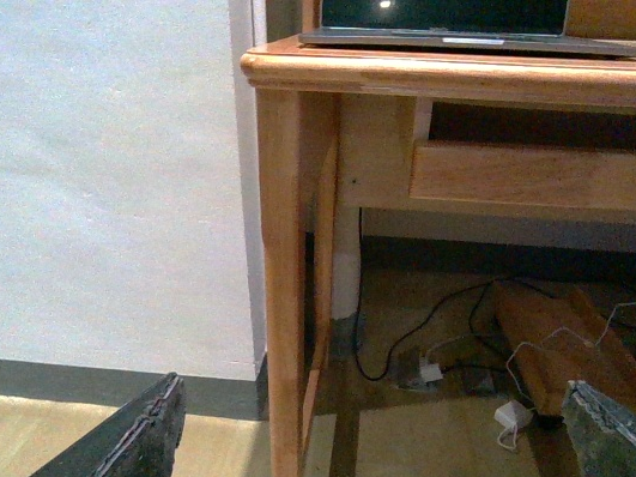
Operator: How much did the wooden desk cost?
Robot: The photo can't tell us what the desk cost.
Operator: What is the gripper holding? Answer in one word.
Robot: Nothing
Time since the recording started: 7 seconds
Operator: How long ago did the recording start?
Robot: The recording started 7 seconds ago.
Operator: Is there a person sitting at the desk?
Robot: No, nobody is visible.
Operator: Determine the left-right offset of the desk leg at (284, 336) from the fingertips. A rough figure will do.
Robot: 6 centimeters left
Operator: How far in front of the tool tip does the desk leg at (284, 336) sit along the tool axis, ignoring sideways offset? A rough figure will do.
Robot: 36 centimeters
